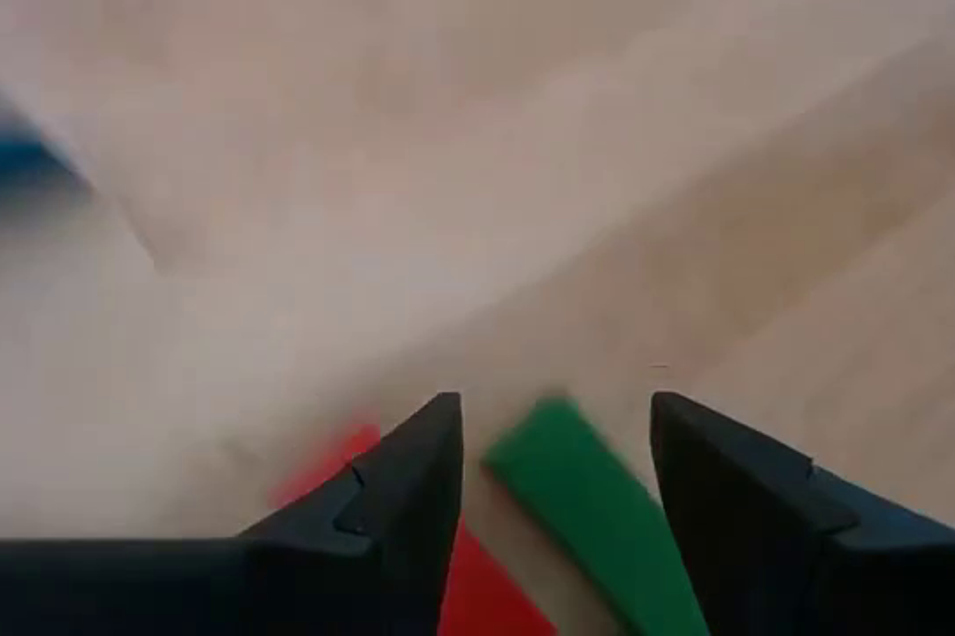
> How far is it, along the gripper's heading, from the fingertips to the red block at (487, 606)? A rough figure will do.
0.01 meters
> Give me the in-plane correction for aiming the gripper at the red block at (487, 606).
1: left: 0.01 meters, up: 0.06 meters
2: left: 0.01 meters, down: 0.06 meters
2: left: 0.01 meters, down: 0.06 meters
